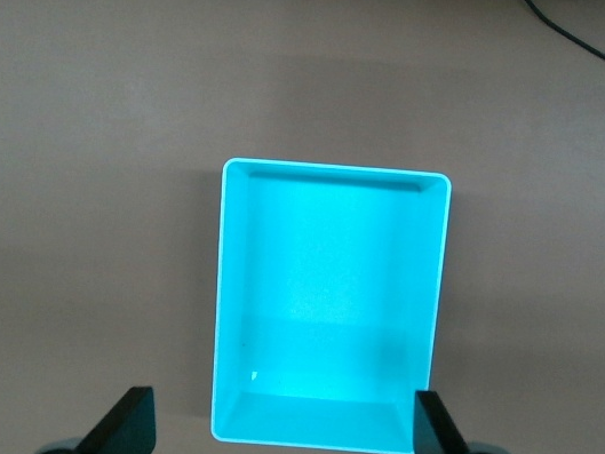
I need to know which is nearer the camera, the spot at (288, 194) or the spot at (221, 288).
A: the spot at (288, 194)
B: the spot at (221, 288)
Answer:
B
Q: distance between the spot at (246, 149) and the spot at (165, 291)?
A: 1.4 in
B: 4.7 in
C: 8.6 in
D: 2.6 in
Answer:
C
If I drew a straight line from the spot at (143, 74) to the spot at (288, 194), how long would it be?
A: 9.4 in
B: 5.5 in
C: 3.2 in
Answer:
A
How far off is the spot at (599, 144) from the spot at (337, 49)?
A: 27.9 in
B: 13.9 in
Answer:
B
What's the camera's distance to the spot at (246, 149)?
A: 34.9 in
B: 22.6 in
C: 54.1 in
D: 83.7 in
Answer:
B
So how far away from us is the spot at (165, 291) in this picture?
A: 23.5 in
B: 12.6 in
Answer:
A
For this image, determine the depth of the spot at (143, 74).
A: 10.6 in
B: 22.5 in
C: 102.2 in
D: 48.0 in
Answer:
B
